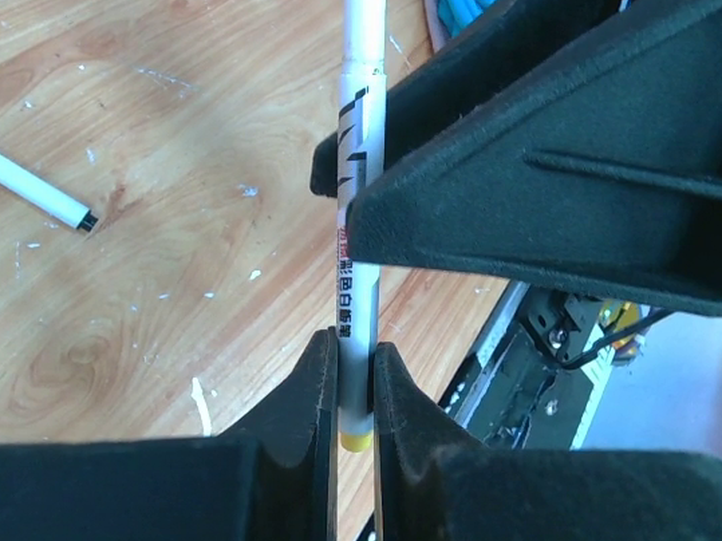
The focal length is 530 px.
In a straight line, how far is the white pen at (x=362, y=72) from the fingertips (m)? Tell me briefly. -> The fingertips are 0.075m from the white pen at (x=362, y=72).
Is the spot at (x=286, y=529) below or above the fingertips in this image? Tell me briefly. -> In the image, the spot at (x=286, y=529) is below the fingertips.
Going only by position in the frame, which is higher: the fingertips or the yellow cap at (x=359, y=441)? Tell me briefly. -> In the frame, the fingertips appear higher than the yellow cap at (x=359, y=441).
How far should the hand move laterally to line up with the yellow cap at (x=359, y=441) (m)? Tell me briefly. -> My estimate is 0.001m to the right.
